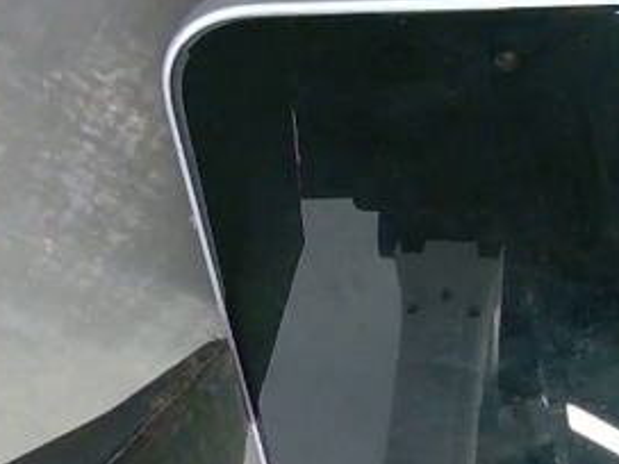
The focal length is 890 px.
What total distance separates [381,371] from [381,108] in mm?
47

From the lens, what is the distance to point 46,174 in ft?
0.472

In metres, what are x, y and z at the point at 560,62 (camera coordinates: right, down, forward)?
(0.032, -0.021, 0.109)

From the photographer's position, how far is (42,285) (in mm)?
156

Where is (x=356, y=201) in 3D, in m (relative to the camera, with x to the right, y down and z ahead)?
(0.007, -0.004, 0.124)

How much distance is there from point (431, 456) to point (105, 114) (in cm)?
7.7

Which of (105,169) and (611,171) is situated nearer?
(611,171)

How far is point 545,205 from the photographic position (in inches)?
4.78

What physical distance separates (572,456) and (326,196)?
6.7 centimetres

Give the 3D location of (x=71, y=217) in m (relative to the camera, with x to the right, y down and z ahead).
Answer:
(-0.037, -0.002, 0.148)

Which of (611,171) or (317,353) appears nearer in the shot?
(611,171)

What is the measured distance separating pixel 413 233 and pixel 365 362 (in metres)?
0.026

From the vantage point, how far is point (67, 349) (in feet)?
0.536

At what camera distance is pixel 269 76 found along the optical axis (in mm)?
115

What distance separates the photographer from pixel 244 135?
0.393 feet

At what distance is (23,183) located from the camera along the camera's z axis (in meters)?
0.145

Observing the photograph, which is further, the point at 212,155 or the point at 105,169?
the point at 105,169

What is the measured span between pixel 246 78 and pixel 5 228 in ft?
0.184

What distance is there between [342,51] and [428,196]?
0.079 feet

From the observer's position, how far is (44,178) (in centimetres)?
14.4

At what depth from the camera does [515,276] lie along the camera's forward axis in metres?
0.129
